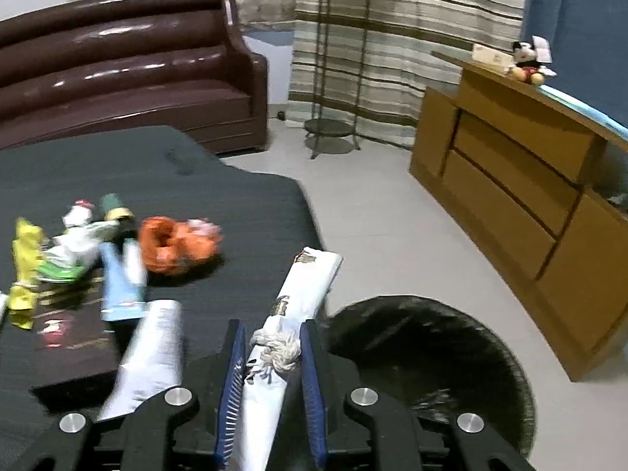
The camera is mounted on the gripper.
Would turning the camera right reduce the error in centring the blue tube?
no
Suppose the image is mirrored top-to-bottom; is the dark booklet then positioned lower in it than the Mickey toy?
no
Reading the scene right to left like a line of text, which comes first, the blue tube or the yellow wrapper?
the blue tube
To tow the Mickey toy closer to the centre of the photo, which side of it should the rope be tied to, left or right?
left
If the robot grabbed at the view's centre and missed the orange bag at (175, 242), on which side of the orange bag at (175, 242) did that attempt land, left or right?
right
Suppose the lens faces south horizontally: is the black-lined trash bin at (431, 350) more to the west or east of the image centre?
west
